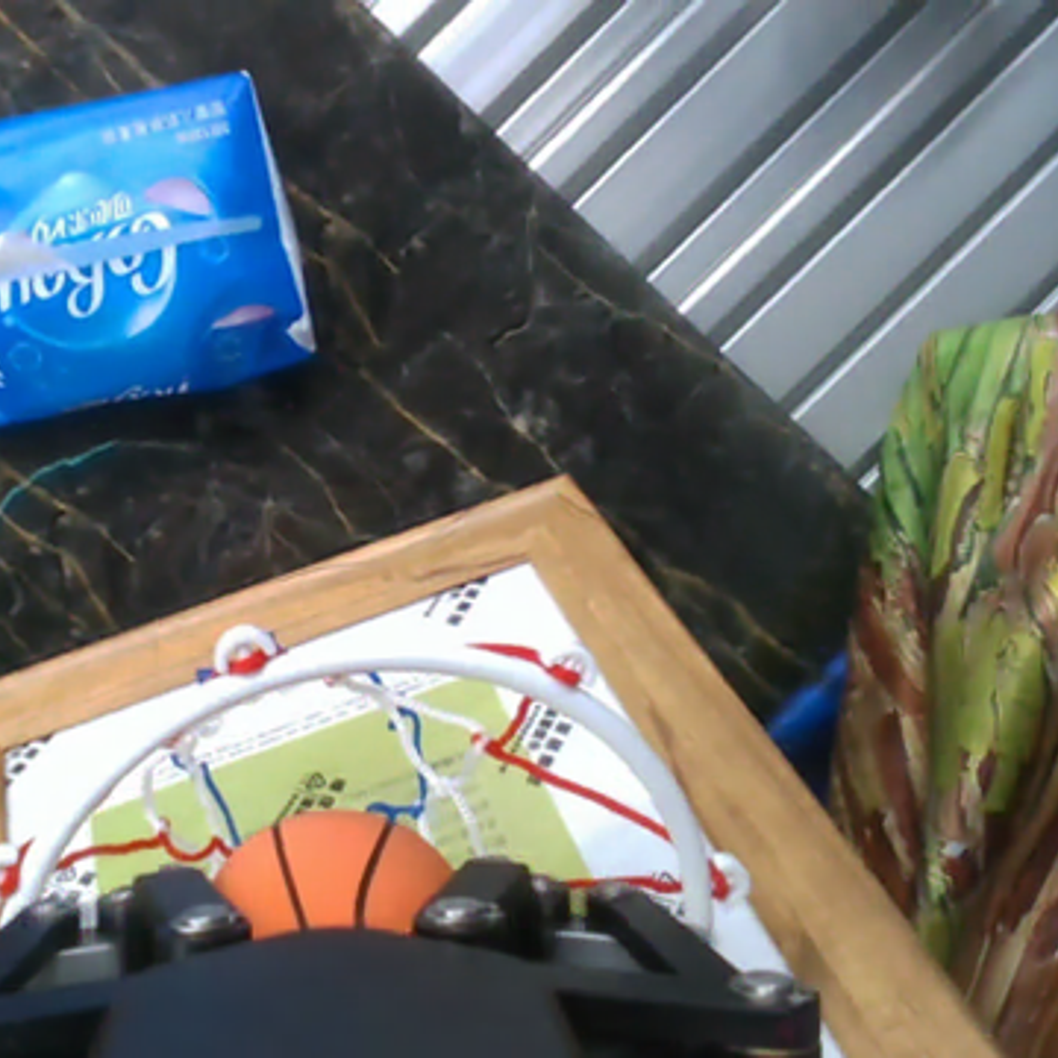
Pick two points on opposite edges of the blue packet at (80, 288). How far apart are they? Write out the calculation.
True span ~ 9.6 cm
Edge pixels: (46, 113), (103, 401)
Span in the image = sqrt((103 - 46)**2 + (401 - 113)**2) = 294 px
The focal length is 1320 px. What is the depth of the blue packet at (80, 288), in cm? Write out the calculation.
Distance = focal length * true span / span in the image = 1320 * 9.6 / 294 = 43.1 cm
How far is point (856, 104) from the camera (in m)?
0.509
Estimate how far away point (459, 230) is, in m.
0.494
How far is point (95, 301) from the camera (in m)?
0.431
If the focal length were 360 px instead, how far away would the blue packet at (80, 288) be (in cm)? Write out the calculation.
Distance = focal length * true span / span in the image = 360 * 9.6 / 294 = 11.8 cm
